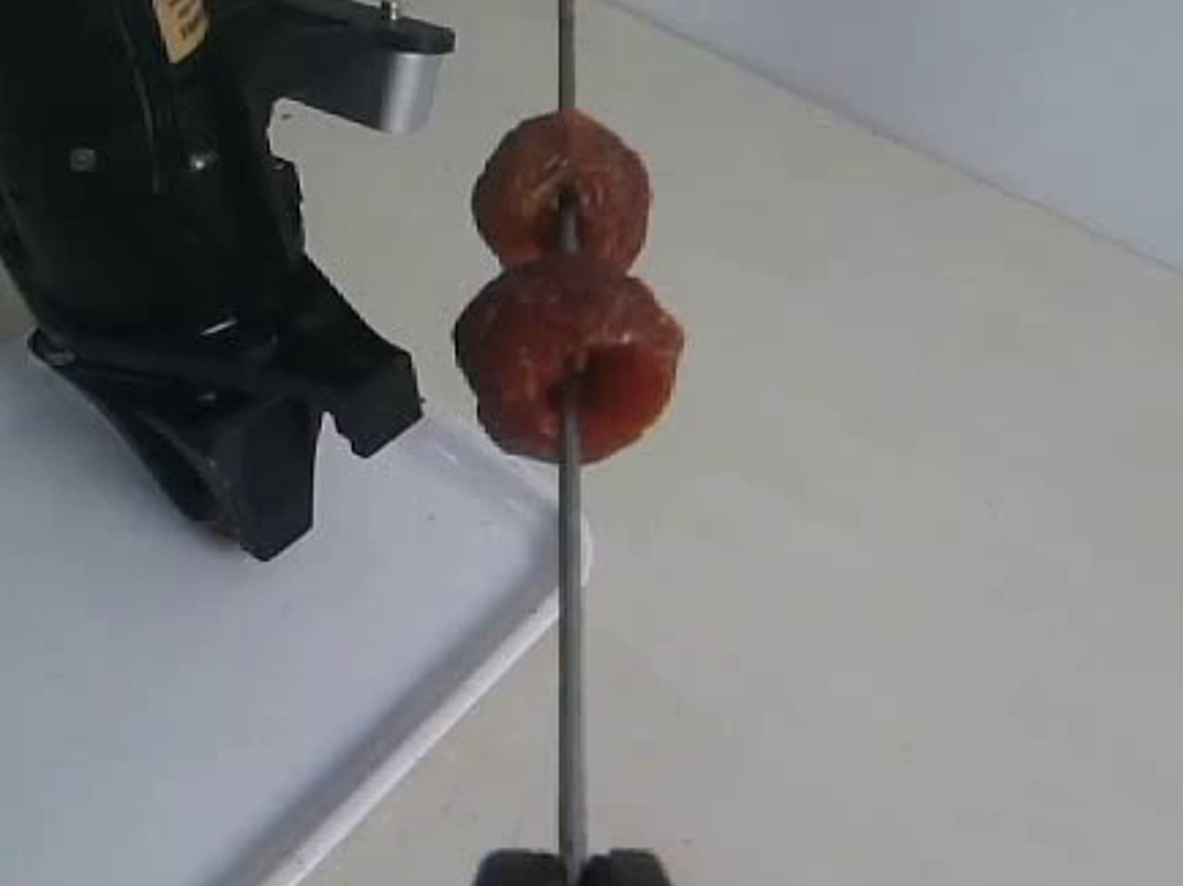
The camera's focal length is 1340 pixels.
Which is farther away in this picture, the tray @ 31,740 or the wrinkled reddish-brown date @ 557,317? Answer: tray
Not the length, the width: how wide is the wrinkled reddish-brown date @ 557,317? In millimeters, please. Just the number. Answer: 21
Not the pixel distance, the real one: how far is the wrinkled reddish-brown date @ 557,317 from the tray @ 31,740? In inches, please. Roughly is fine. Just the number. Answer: 11
